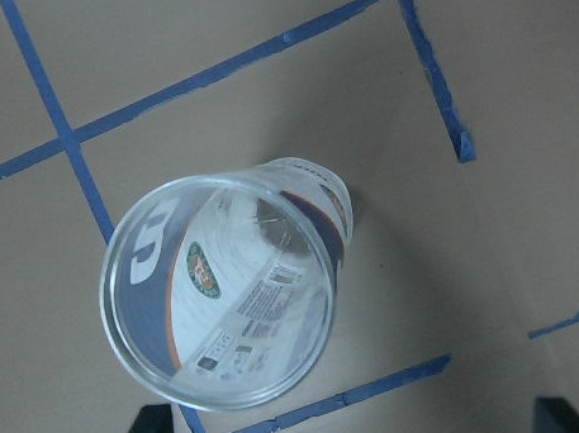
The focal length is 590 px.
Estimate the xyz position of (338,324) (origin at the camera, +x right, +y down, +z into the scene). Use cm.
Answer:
(3.4, 7.5, 40.7)

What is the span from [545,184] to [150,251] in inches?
10.40

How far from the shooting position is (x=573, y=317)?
382mm

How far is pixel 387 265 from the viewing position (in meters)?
0.395

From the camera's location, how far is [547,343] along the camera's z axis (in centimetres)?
38.7

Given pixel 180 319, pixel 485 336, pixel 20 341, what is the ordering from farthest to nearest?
pixel 20 341 → pixel 485 336 → pixel 180 319

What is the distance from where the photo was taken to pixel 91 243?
1.379 ft

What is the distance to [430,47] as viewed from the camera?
0.371 m

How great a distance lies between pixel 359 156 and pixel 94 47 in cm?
19.5

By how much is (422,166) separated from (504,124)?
58 millimetres

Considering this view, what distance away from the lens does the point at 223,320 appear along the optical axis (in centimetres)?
25.3

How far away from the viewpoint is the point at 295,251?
1.301 feet

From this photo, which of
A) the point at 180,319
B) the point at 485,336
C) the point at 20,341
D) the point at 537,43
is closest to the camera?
the point at 180,319

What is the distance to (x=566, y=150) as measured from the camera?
368 millimetres

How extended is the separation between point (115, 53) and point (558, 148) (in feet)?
0.980

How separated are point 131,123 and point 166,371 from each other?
0.788ft

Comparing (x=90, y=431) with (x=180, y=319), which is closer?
(x=180, y=319)

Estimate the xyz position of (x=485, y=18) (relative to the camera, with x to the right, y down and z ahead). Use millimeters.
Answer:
(124, -125, 364)

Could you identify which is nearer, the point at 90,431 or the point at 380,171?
the point at 380,171

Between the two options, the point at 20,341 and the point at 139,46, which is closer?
the point at 139,46

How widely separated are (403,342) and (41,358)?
0.867 feet

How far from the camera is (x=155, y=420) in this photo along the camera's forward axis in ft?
0.453

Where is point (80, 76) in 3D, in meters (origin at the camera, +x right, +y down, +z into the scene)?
(-0.143, -0.096, 0.404)
